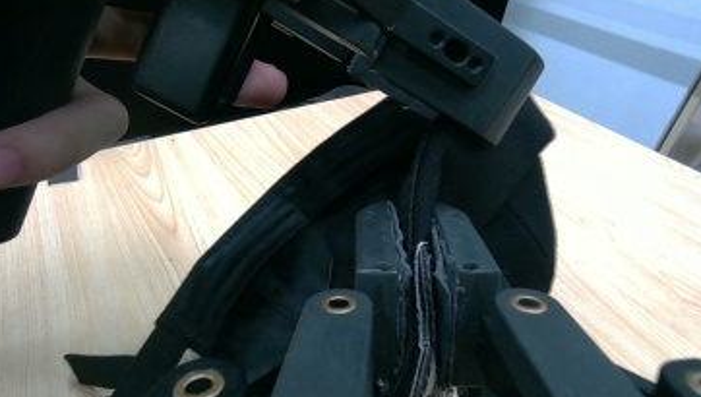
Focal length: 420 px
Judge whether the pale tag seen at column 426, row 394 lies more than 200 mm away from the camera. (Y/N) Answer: N
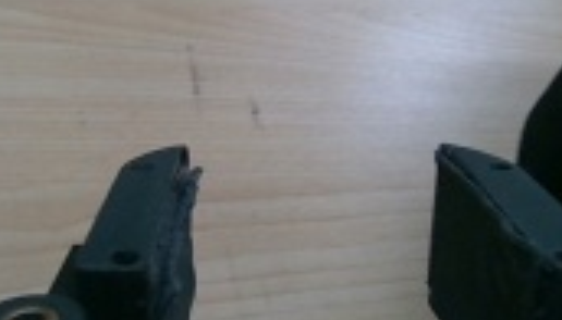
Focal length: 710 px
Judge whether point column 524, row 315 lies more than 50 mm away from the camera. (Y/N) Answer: Y
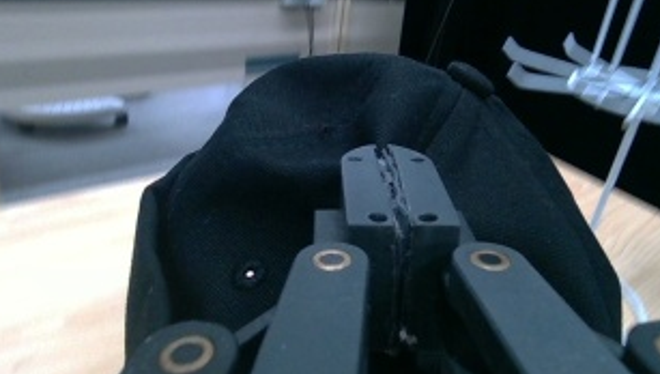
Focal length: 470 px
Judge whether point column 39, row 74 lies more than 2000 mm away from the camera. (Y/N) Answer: N
